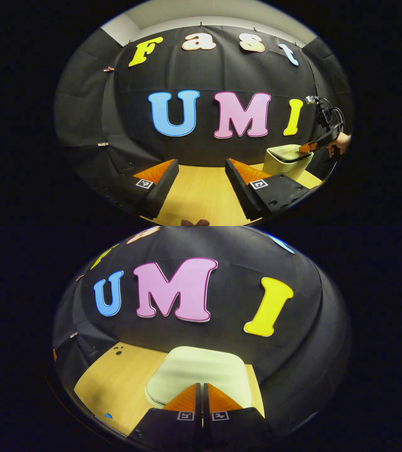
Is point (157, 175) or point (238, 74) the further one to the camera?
point (238, 74)

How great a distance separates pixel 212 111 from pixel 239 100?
18.0cm

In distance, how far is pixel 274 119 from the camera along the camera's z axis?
1.778 ft

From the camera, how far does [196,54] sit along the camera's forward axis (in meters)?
0.541

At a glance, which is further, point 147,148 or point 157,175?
point 147,148

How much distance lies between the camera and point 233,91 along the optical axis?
0.548 meters

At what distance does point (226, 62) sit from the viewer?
1.734ft

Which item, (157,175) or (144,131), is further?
(144,131)

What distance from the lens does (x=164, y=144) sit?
2.088ft

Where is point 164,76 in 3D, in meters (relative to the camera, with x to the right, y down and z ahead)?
(-0.237, -0.287, 0.569)

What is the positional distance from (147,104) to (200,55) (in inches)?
19.97

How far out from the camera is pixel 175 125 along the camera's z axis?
0.598 m

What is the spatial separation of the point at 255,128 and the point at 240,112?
16.1cm

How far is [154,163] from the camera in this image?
2.183 feet

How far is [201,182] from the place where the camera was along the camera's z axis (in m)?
0.499

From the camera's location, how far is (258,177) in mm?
72

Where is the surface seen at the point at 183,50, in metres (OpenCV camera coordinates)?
(-0.128, -0.506, 0.544)

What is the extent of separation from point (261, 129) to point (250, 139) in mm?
98

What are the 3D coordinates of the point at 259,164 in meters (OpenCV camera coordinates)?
(0.444, 0.425, 0.595)

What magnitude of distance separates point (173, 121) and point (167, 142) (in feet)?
0.584

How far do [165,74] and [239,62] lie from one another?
1.576 ft
